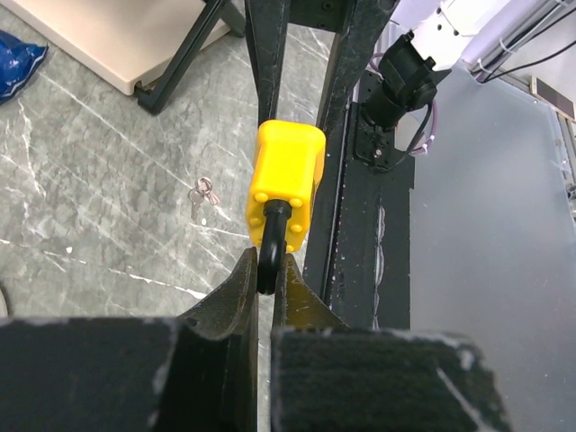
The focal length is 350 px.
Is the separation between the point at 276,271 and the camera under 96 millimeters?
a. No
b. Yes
a. No
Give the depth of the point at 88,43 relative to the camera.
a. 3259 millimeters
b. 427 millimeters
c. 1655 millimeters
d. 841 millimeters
b. 427 millimeters
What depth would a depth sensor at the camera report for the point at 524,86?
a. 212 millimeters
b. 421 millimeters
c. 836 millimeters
c. 836 millimeters
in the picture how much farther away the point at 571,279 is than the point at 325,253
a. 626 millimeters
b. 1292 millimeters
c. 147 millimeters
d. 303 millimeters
c. 147 millimeters
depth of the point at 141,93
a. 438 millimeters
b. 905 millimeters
a. 438 millimeters
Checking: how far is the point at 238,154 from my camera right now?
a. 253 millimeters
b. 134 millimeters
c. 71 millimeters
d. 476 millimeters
d. 476 millimeters
